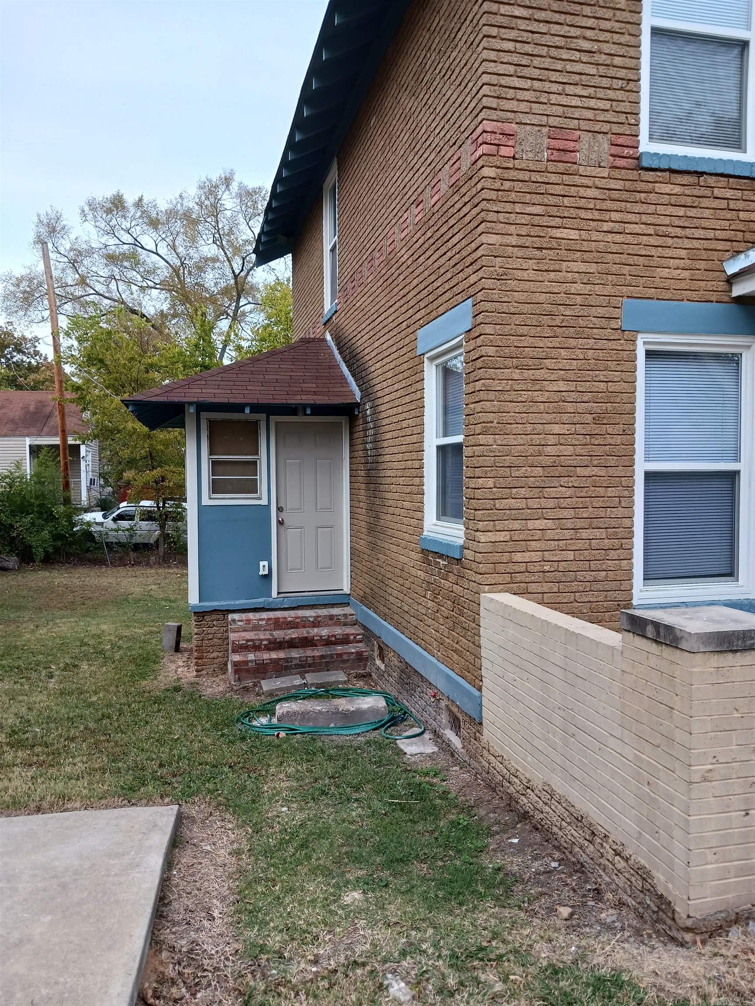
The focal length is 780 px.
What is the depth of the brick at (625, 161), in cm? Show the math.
Edge pixels: (608, 160), (638, 160)
Actual size ≈ 20.2 cm
Size in the image = 638 - 608 = 30 px
Distance from the camera = focal length * actual size / size in the image = 780 * 20.2 / 30 = 525.2 cm
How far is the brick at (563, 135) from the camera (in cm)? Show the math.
Edge pixels: (547, 133), (579, 136)
Actual size ≈ 20.4 cm
Size in the image = sqrt((579 - 547)^2 + (136 - 133)^2) = 32 px
Distance from the camera = focal length * actual size / size in the image = 780 * 20.4 / 32 = 497.2 cm
